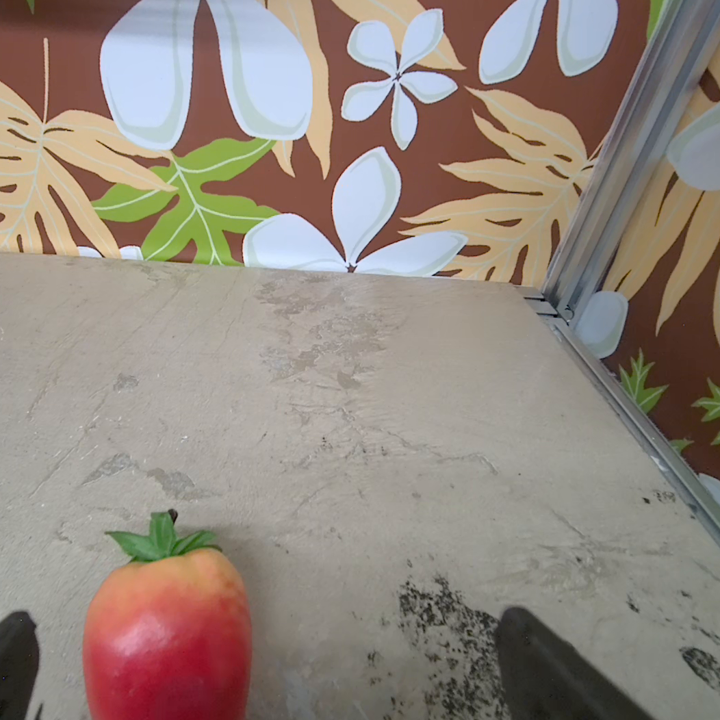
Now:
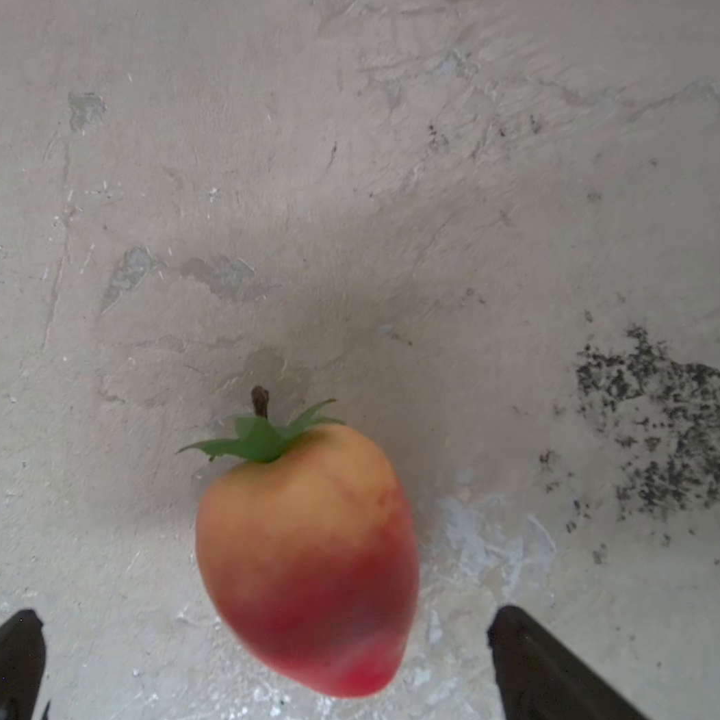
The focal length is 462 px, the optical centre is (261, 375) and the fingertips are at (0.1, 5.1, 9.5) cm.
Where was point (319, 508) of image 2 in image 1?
[189, 590]
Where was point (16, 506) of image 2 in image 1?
out of view
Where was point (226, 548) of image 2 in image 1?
[108, 613]
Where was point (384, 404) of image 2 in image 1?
[259, 588]
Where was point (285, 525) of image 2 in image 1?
[160, 599]
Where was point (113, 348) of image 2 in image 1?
[80, 507]
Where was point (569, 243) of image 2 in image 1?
[399, 517]
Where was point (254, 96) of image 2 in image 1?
[226, 400]
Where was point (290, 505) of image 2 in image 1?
[168, 585]
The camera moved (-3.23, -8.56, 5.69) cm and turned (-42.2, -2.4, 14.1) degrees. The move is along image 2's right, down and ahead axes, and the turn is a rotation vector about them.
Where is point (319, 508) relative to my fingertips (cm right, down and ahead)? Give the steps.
Match in image 1: (189, 590)
Lens distortion: small
With the camera's turn undone = (189, 590) rotated by (42.2, 2.4, -14.1) degrees = (222, 243)
Shift in y = 243 - 508 = -265 px
Pixels from centre = 243 - 375 = -132 px
Depth = (focal length * move down - pixels from centre * move ahead) / shift = (462 * (-8.56) - (-132) * 5.69) / (-265) = (-3954.72 - (-751.08)) / (-265) = -3203.64 / (-265) = 12.1 cm
Right of the camera: about 1.5 cm
Down from the camera: about 3.2 cm
Offset = (right, down, depth) - fingertips = (1.5, 3.2, 12.1) - (0.1, 5.1, 9.5) = (1.4, -1.9, 2.6) cm
Between the fingers? no
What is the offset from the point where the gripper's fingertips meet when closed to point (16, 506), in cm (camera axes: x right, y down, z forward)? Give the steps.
Match in image 1: out of view, so can't triangulate
Depth by eye: about 16.9 cm
Right of the camera: about -9.0 cm
Down from the camera: about 4.5 cm
Offset = (right, down, depth) - fingertips = (-9.0, 4.5, 16.9) - (0.1, 5.1, 9.5) = (-9.1, -0.6, 7.4) cm
Between the fingers? no
